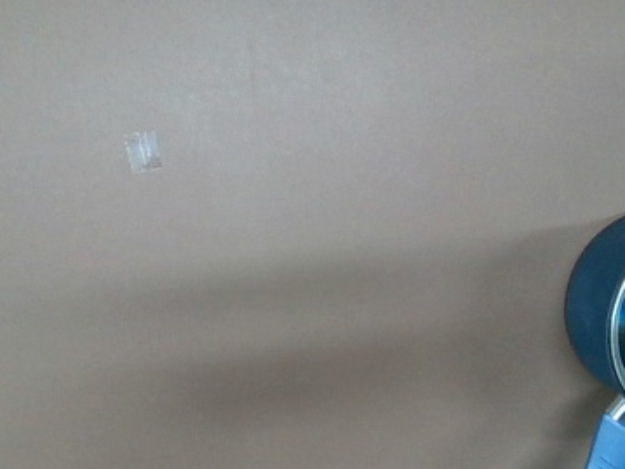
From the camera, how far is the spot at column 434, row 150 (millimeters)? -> The spot at column 434, row 150 sits about 531 millimeters away.
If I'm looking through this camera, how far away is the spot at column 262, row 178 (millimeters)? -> It's about 524 millimeters away.
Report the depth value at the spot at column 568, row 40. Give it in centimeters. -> The camera is 52.9 centimeters from the spot at column 568, row 40.
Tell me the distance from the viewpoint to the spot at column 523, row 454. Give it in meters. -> 0.561 meters or so.
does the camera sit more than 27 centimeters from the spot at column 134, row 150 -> yep
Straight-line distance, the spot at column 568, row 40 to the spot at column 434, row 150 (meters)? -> roughly 0.131 meters
